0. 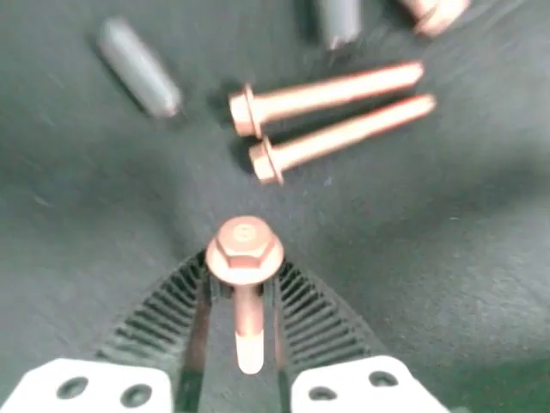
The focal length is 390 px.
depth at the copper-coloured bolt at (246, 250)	11.2 cm
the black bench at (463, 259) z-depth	17.5 cm
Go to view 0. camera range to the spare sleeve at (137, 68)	14.2 cm
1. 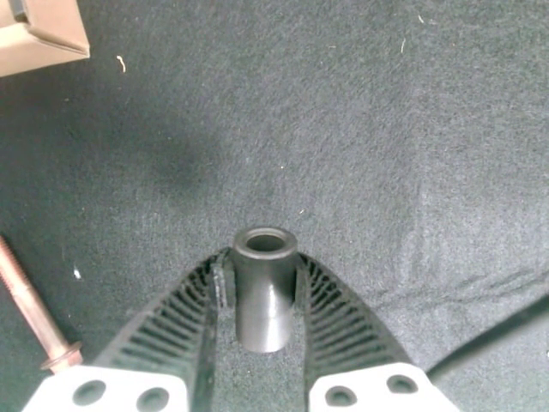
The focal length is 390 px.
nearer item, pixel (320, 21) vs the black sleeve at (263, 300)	the black sleeve at (263, 300)
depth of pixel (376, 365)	8.2 cm
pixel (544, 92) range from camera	17.5 cm
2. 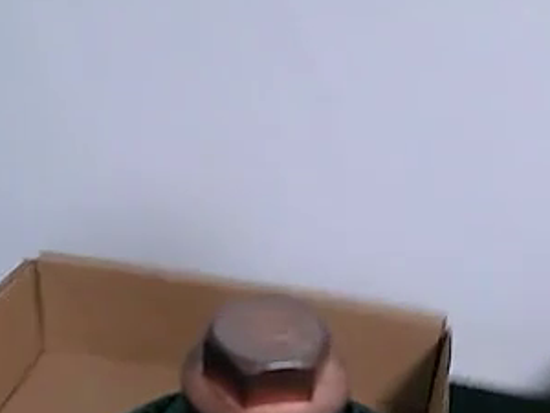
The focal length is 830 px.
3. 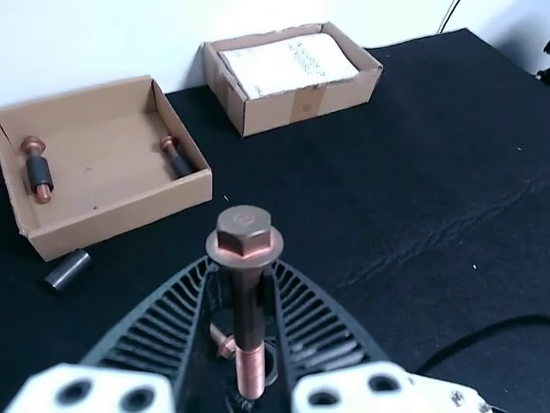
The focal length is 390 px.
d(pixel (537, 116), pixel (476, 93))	8.6 cm
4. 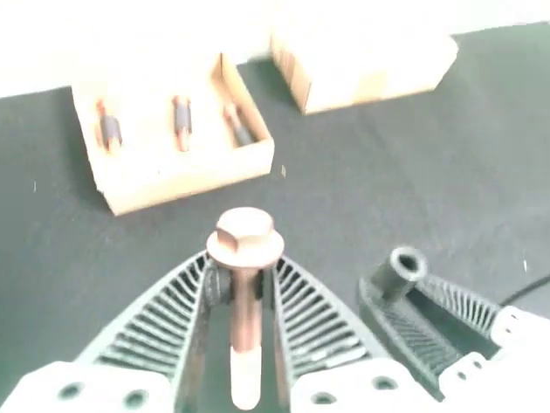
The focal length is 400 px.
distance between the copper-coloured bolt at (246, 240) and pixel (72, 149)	33.6 cm
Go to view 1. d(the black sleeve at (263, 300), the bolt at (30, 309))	14.8 cm
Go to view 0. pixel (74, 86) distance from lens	15.8 cm
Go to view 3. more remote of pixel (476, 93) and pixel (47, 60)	pixel (476, 93)
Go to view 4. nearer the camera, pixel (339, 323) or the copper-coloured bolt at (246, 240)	pixel (339, 323)
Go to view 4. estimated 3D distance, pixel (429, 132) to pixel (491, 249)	15.1 cm
